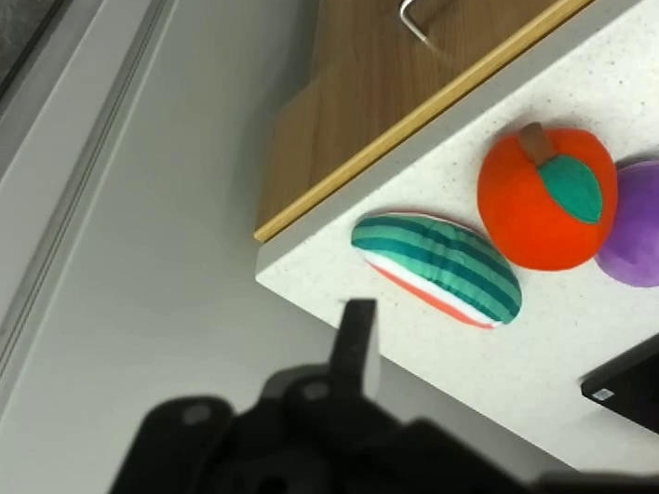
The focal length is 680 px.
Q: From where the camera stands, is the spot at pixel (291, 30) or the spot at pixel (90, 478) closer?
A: The spot at pixel (90, 478).
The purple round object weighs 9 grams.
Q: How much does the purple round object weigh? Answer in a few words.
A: 9 grams
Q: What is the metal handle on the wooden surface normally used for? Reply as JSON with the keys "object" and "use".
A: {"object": "metal handle", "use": "pulling open a drawer or door"}
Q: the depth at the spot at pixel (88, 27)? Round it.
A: Roughly 0.61 m from the viewpoint.
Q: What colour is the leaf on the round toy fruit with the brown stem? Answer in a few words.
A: Green
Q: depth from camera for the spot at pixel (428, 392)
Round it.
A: Depth: 0.60 m.
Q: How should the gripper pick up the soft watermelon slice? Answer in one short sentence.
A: Grip it gently across its narrow middle so the soft fabric isn't crushed.
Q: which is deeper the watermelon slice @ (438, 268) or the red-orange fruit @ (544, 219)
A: It would be the watermelon slice.
